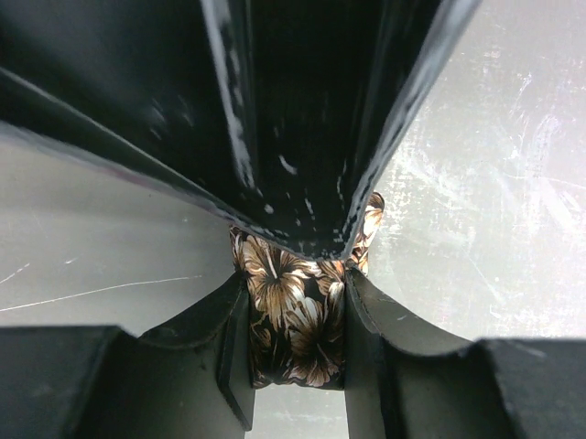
Distance from the fingertips to the fabric at (296,333): 5 centimetres.
